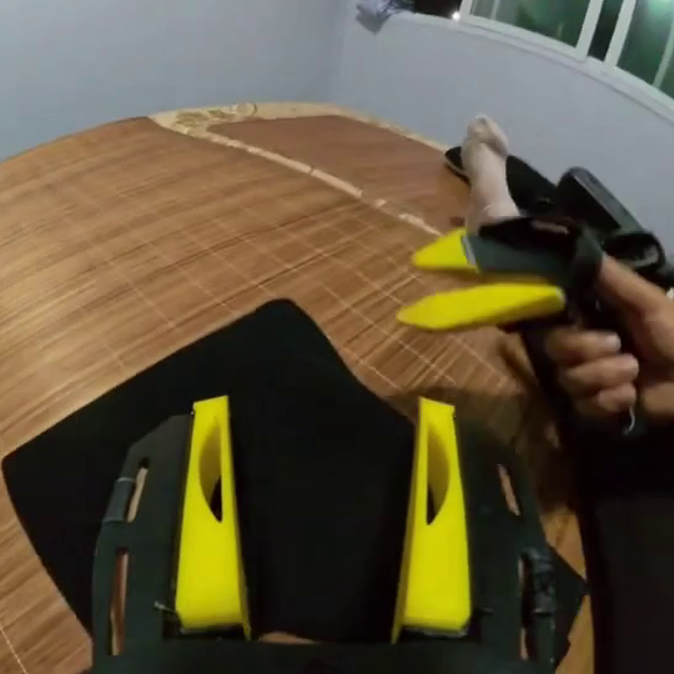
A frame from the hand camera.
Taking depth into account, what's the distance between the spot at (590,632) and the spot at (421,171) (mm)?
1201 mm
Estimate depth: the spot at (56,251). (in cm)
50.6 cm
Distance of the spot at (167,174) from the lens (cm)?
78.4 cm
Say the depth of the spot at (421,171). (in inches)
42.8 in
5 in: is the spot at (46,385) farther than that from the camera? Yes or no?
yes
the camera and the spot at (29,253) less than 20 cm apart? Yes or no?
no
